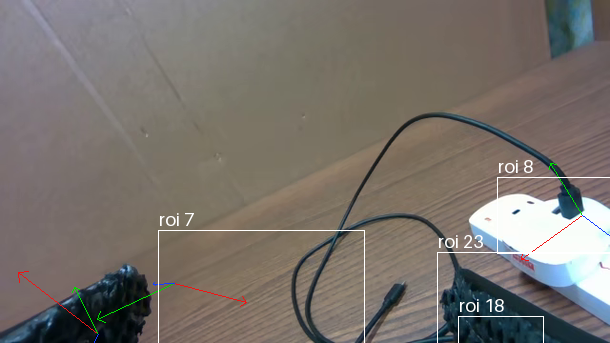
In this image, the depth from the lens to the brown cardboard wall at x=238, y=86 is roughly 58.4 centimetres.
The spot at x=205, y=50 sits 55.8 centimetres from the camera.
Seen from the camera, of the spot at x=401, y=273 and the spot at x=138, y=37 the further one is the spot at x=138, y=37.
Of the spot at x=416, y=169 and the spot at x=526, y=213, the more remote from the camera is the spot at x=416, y=169.
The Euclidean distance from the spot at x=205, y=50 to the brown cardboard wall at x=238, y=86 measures 8.5 centimetres.
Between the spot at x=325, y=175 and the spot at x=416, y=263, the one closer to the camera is the spot at x=416, y=263.
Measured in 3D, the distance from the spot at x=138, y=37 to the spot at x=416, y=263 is 57.4 centimetres.
